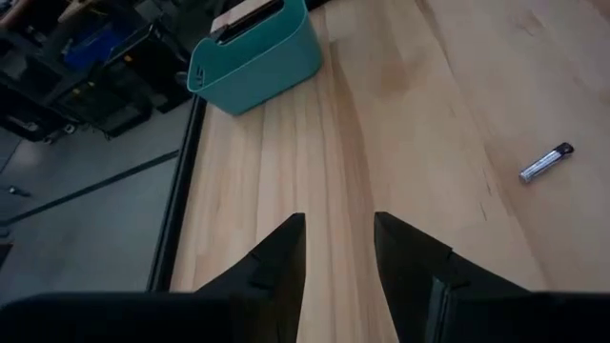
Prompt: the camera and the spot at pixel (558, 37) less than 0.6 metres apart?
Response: yes

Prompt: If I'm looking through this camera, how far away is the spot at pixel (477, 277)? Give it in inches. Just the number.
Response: 2.4

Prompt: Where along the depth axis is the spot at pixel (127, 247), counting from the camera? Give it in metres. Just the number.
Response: 1.851

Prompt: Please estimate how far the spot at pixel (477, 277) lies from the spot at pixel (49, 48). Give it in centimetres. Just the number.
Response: 359.5

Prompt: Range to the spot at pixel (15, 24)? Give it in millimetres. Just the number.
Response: 2526

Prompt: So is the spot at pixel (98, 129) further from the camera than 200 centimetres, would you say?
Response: yes

